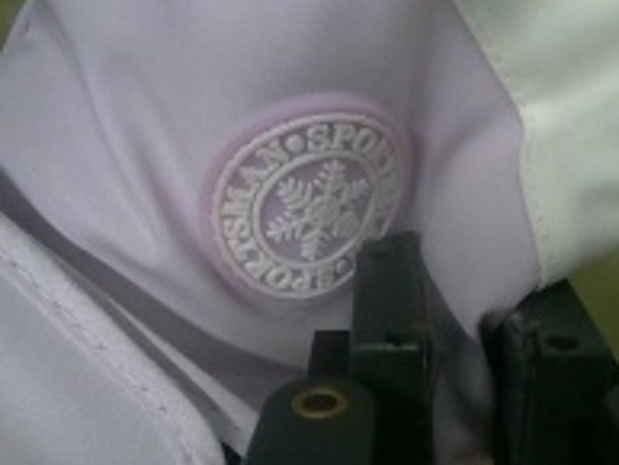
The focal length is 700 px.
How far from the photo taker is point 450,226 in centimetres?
8.7

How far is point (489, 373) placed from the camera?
0.087 metres

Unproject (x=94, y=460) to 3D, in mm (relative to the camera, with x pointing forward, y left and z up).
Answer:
(75, 22, -24)

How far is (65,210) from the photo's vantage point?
3.29 inches

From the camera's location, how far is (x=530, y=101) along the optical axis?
0.080m

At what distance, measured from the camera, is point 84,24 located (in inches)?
3.12

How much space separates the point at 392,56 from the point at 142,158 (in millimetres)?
30

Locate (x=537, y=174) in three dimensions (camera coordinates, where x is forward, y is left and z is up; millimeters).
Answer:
(81, -27, 7)

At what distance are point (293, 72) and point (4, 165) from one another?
1.44 inches

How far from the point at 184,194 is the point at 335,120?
0.75 inches

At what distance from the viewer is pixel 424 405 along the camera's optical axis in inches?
2.88

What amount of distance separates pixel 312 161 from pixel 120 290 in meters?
0.027

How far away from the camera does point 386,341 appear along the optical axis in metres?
0.074

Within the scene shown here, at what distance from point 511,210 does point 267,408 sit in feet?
0.124

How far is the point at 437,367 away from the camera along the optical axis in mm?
84

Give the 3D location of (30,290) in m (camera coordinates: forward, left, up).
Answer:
(0.081, 0.031, -0.007)

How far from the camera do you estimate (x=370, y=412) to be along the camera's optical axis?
66 mm

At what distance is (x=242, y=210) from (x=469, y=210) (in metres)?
0.028
